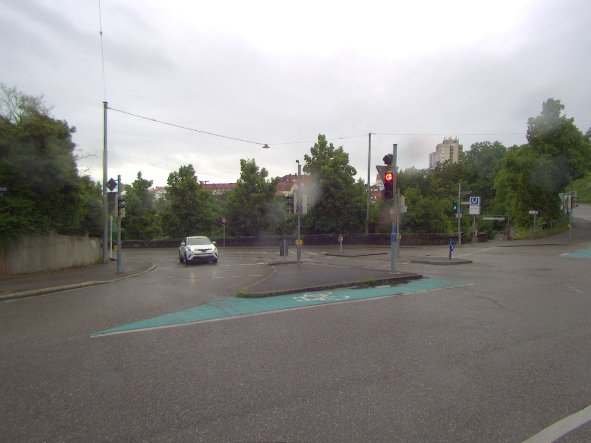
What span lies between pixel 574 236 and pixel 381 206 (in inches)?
532

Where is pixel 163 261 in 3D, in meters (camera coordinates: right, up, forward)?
(-7.59, -2.23, 20.53)

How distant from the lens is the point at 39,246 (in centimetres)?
1437

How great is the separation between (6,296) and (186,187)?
117ft

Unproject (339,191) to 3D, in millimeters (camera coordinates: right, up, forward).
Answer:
(3923, 2650, 33201)

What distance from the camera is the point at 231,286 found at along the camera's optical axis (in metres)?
9.83

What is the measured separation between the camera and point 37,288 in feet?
30.9

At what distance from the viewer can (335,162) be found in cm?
3390

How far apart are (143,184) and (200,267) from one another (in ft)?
123

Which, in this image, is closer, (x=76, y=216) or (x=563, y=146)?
(x=76, y=216)

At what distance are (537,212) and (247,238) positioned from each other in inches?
1052

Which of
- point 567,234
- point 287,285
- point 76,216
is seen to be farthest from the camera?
point 567,234

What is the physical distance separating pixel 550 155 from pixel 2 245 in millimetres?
40036

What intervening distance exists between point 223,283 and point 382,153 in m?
6.26

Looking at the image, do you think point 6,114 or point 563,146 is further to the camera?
point 563,146

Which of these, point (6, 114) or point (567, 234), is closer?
point (6, 114)

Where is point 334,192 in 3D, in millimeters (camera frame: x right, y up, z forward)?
(3529, 2560, 33183)

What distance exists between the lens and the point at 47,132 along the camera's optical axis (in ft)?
41.7

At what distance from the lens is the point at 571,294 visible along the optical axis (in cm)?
806

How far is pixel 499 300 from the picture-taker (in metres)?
7.50

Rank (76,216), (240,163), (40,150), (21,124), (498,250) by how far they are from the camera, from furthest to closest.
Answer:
(240,163)
(498,250)
(76,216)
(40,150)
(21,124)

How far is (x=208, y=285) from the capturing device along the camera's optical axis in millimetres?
10120

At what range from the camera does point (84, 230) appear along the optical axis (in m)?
17.9
